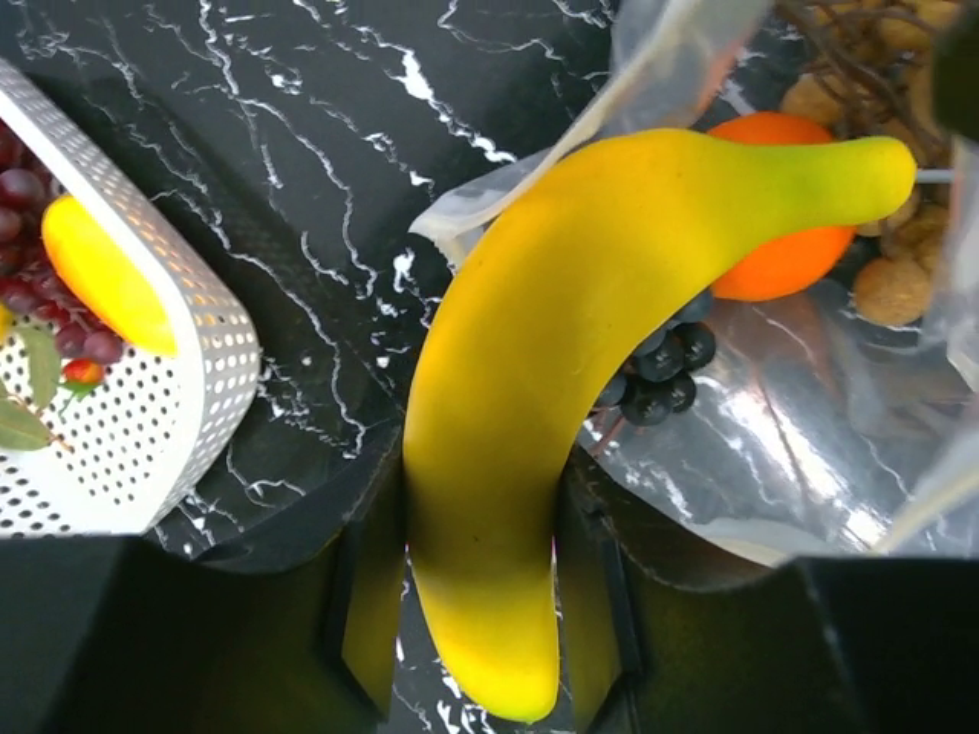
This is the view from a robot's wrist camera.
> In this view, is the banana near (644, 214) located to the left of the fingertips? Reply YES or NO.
NO.
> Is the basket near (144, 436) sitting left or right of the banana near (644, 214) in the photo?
left
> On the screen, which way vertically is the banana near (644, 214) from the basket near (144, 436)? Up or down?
up
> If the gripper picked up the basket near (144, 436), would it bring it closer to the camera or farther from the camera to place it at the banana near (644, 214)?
closer
